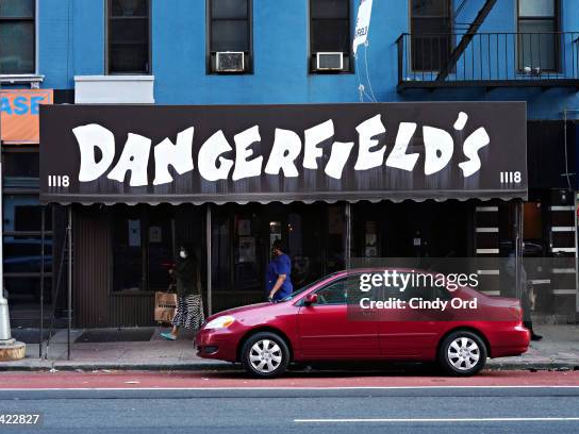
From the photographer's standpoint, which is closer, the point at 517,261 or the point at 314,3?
the point at 517,261

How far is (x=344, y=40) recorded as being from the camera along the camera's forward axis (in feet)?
57.1

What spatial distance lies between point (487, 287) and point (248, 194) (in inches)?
234

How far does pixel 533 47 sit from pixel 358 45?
3840mm

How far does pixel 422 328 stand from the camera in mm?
11838

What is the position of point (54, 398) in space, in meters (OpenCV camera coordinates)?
(-2.87, 2.22, 10.25)

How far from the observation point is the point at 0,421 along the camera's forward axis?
8684 mm

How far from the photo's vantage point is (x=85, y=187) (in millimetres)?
14199

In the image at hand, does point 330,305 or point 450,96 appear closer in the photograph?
point 330,305

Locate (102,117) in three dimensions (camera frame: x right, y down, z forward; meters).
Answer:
(-3.19, -1.70, 14.31)

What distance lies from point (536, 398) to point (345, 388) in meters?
2.41

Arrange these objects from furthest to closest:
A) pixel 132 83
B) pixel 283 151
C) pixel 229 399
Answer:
pixel 132 83
pixel 283 151
pixel 229 399

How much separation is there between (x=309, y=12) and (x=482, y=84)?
389 cm

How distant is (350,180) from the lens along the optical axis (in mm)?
14119

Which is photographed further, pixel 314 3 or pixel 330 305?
pixel 314 3

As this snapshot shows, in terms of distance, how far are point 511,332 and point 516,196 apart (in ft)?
9.76

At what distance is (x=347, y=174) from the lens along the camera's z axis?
14.1m

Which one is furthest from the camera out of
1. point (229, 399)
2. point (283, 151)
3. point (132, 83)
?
point (132, 83)

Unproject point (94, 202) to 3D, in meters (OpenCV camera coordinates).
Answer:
(-3.30, -0.24, 14.17)

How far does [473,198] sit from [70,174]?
680 cm

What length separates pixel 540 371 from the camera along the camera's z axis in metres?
12.8

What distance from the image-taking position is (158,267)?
1712 cm

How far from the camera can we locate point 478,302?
12.0 m
